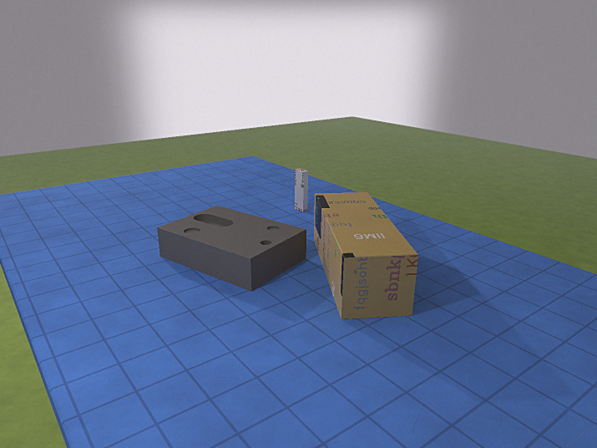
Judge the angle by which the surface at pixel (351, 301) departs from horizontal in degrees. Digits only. 90
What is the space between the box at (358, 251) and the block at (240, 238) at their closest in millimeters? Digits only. 19
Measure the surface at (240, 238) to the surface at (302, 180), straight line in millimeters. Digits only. 239
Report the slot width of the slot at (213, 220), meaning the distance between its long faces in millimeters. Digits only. 28
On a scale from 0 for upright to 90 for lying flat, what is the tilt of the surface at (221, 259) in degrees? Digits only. 0
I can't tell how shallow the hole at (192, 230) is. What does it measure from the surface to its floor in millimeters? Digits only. 3
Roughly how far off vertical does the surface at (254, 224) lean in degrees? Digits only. 90
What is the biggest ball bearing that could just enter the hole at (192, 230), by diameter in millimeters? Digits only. 22
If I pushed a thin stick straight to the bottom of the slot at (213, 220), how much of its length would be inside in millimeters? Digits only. 10
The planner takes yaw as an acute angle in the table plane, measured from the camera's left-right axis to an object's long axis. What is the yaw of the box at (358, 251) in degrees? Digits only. 84
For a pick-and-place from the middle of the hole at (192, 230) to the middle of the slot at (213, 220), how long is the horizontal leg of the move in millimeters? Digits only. 46
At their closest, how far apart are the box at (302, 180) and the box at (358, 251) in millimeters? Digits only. 127
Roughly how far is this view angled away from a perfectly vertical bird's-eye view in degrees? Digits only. 69
